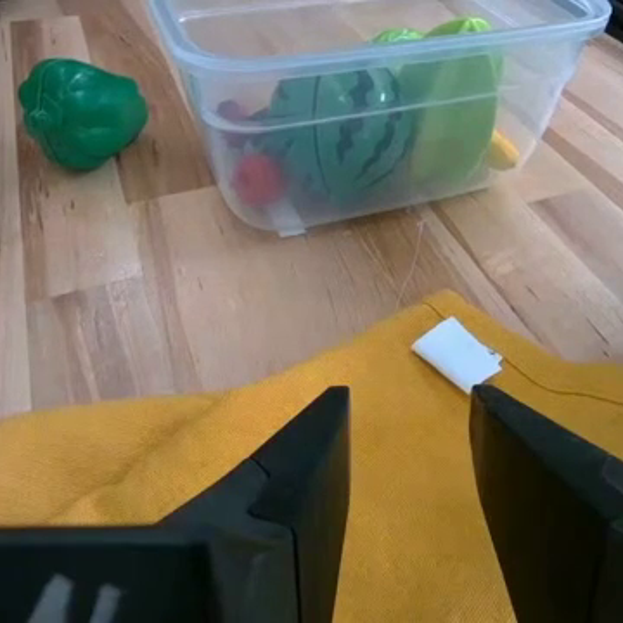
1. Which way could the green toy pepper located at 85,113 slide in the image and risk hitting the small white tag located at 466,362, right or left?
right
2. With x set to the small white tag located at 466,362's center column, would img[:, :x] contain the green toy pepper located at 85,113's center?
yes
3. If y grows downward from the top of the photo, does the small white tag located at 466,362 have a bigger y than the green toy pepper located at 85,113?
yes
